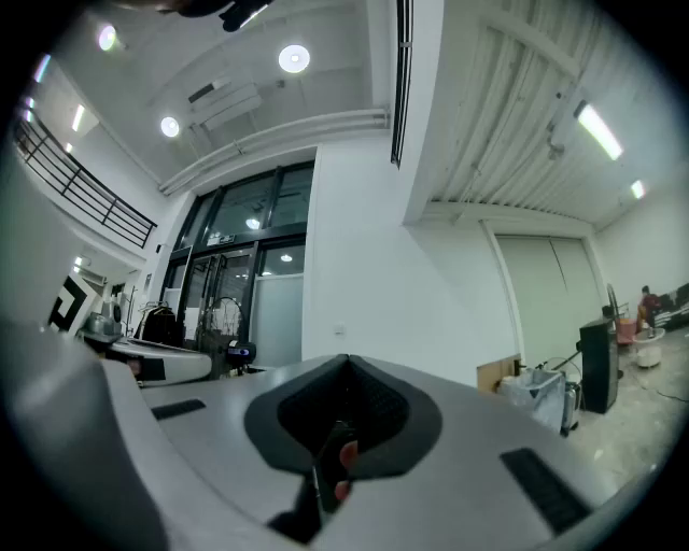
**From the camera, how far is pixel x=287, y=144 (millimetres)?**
The camera is 2896 mm from pixel x=287, y=144.

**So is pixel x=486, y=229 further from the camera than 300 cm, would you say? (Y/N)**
N

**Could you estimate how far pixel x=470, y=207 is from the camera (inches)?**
Maybe 69 in.

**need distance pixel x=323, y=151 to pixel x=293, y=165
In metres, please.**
I'd say 0.88 m.

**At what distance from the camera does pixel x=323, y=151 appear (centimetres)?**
Looks like 262 cm.

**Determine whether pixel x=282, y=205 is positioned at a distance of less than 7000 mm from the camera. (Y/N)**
Y

